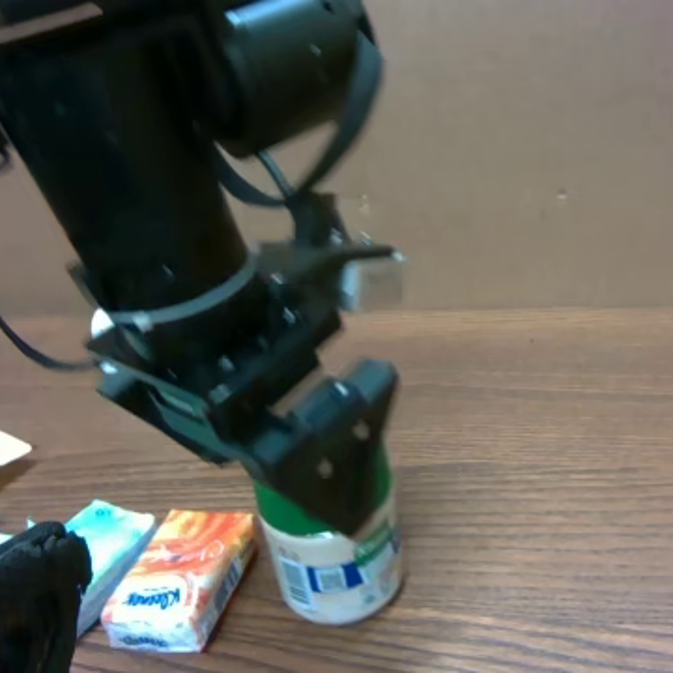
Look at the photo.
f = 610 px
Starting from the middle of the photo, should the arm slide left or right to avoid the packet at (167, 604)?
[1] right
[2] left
1
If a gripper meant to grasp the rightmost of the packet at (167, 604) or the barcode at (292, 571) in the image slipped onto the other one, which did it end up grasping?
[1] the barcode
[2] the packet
2
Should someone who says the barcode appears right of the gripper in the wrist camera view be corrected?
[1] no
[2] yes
2
